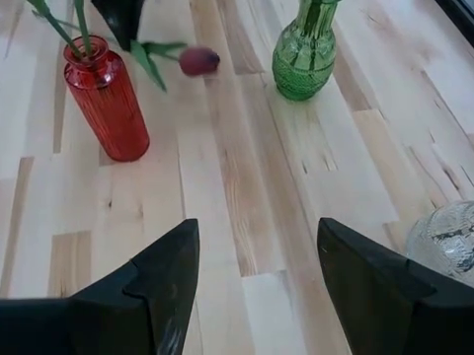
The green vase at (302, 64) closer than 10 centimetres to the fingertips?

no

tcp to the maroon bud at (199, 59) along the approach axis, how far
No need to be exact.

36 centimetres

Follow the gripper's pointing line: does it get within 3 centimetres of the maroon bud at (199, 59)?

no

